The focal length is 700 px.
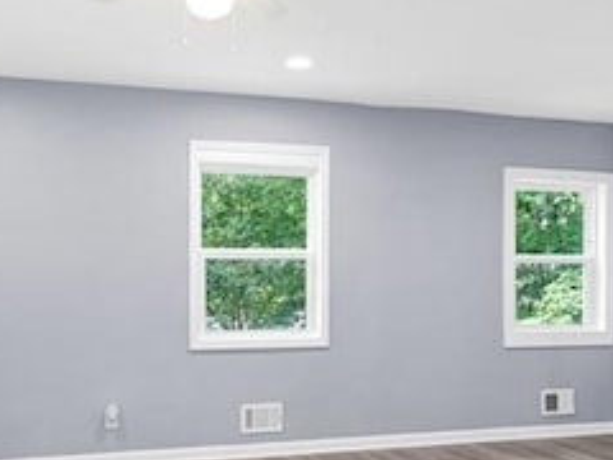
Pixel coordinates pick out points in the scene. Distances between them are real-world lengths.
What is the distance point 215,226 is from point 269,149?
0.67 meters

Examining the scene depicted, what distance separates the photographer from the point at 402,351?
5.38 meters

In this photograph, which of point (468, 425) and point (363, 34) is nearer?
point (363, 34)

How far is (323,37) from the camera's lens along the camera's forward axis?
387 cm

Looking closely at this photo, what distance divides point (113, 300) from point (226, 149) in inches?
52.0

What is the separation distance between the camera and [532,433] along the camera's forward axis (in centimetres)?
573

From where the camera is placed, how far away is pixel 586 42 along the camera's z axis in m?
4.11

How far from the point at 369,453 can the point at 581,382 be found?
2.02 m

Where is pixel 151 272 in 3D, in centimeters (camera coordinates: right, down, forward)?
(-108, 29, 466)

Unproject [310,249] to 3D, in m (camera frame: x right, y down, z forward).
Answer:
(0.00, 0.15, 5.24)

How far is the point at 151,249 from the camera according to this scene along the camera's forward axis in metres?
4.67

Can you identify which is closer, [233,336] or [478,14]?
[478,14]

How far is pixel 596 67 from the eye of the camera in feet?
15.1

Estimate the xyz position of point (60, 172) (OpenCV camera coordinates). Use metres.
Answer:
(-1.64, -0.37, 4.47)

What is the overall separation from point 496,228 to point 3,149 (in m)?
3.75

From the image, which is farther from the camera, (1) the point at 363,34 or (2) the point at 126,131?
(2) the point at 126,131

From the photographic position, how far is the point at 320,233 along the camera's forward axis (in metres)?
5.22

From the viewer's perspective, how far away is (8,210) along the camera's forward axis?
4.33 metres

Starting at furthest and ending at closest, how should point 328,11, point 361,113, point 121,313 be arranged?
point 361,113 > point 121,313 > point 328,11

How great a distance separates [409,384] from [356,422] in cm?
52

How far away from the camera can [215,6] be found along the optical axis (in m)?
2.50

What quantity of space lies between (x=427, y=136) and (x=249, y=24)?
231 centimetres

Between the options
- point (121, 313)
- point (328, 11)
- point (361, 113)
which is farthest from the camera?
point (361, 113)
